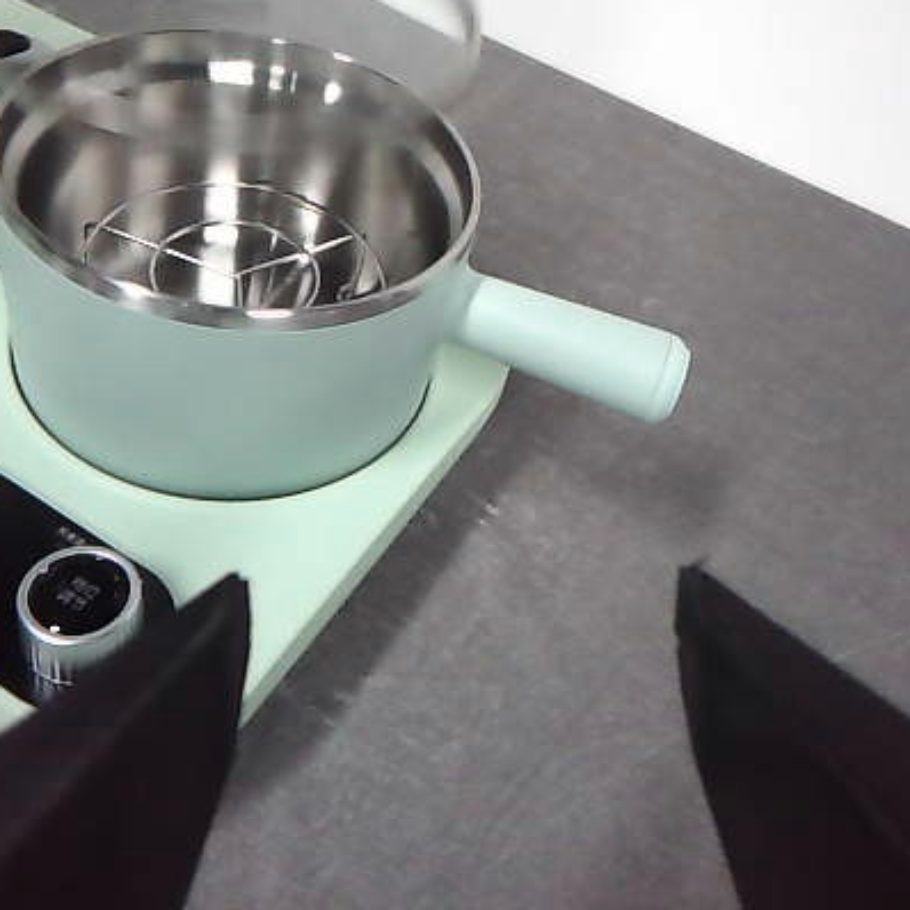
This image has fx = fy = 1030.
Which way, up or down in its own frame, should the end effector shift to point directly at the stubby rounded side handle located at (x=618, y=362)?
down

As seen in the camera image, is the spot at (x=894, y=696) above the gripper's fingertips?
no

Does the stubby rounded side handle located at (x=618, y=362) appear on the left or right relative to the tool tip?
right

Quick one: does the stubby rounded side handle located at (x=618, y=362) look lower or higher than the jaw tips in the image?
higher

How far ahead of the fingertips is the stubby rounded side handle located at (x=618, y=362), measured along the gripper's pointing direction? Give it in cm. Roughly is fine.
21

